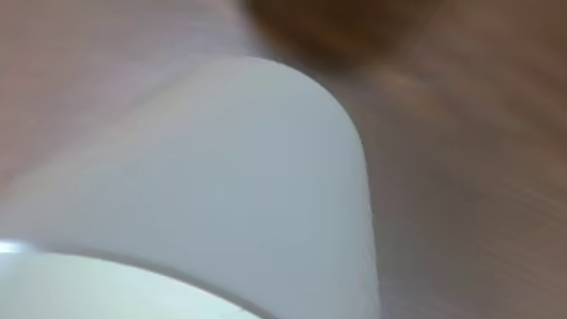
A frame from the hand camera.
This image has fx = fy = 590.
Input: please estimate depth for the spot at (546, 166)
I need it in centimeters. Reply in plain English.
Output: Measured from the camera, the spot at (546, 166) is 22.0 centimeters away.
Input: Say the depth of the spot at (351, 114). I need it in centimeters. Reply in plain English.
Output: The spot at (351, 114) has a depth from the camera of 21.9 centimeters.
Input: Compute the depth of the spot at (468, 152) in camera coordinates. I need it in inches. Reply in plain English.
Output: Along the camera's viewing axis, the spot at (468, 152) is 8.7 inches out.
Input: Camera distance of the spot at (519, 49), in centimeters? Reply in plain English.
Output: Looking through the camera, the spot at (519, 49) is about 20.3 centimeters away.
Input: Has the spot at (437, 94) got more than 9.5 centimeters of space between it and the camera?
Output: yes
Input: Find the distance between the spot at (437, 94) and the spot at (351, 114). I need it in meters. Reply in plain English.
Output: Going straight from the spot at (437, 94) to the spot at (351, 114) covers 0.033 meters.
